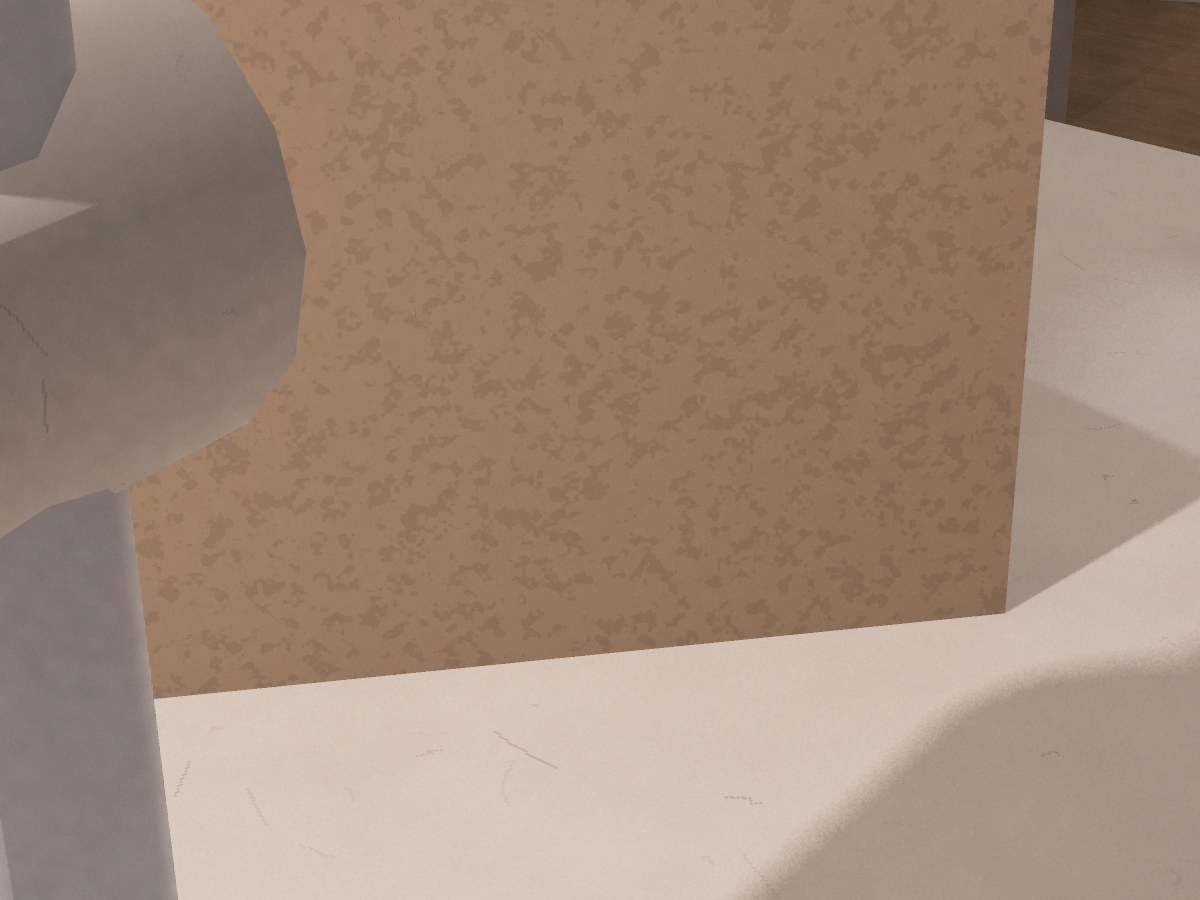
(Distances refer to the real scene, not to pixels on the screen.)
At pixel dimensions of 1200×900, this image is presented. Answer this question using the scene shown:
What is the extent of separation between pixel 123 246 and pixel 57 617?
45 millimetres

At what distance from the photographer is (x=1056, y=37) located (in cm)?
279.3

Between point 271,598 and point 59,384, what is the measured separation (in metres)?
0.28

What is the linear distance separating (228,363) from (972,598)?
1.049 feet

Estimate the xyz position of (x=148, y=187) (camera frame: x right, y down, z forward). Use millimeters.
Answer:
(-49, -29, 261)

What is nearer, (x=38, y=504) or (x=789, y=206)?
(x=38, y=504)

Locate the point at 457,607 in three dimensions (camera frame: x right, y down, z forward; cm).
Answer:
(-3.2, 3.6, 54.5)

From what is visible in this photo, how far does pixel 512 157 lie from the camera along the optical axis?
496 mm

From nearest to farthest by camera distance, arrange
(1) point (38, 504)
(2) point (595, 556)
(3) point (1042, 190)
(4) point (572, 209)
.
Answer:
1. (1) point (38, 504)
2. (4) point (572, 209)
3. (2) point (595, 556)
4. (3) point (1042, 190)

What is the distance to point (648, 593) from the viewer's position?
21.70 inches

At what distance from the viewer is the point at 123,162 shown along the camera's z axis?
0.26m

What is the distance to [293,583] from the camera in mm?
535

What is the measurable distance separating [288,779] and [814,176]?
0.17m

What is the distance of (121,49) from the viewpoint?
26.5 cm

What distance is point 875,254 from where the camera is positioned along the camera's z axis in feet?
1.71

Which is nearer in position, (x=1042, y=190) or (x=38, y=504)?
(x=38, y=504)

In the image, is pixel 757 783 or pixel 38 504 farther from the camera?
pixel 757 783

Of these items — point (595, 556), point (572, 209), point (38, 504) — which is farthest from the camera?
point (595, 556)

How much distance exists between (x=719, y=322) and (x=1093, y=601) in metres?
0.12

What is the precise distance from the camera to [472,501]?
0.53m

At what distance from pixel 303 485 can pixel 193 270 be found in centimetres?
25.9

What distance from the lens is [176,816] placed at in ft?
1.66

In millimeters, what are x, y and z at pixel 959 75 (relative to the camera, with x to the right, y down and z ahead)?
(75, -78, 503)
